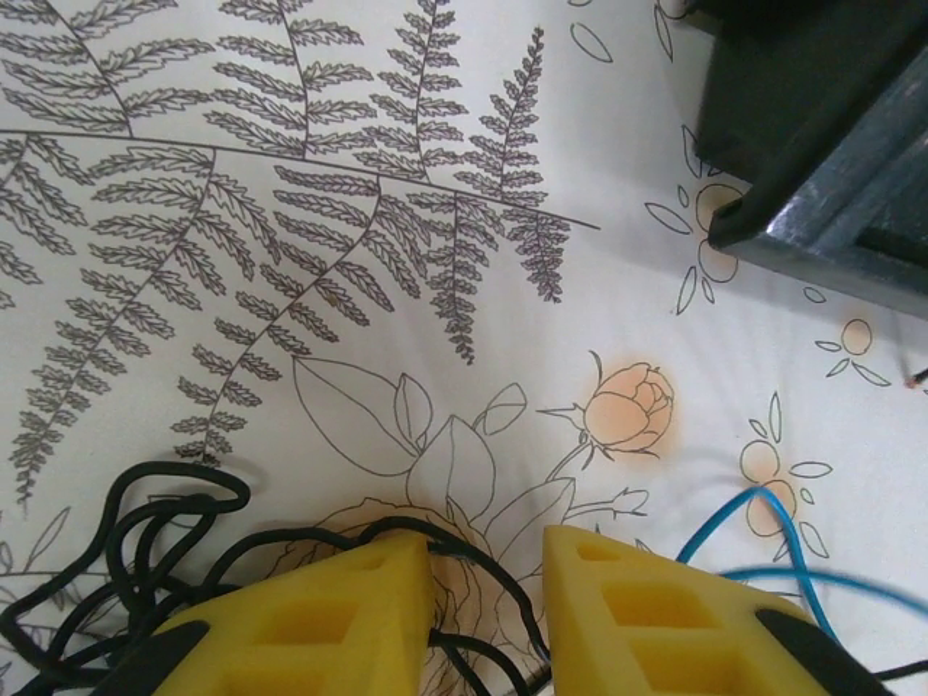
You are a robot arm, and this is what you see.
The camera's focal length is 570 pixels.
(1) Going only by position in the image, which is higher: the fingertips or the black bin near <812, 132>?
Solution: The black bin near <812, 132>.
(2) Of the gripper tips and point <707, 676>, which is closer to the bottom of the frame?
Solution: Point <707, 676>.
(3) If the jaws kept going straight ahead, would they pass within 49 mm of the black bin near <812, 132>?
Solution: No.
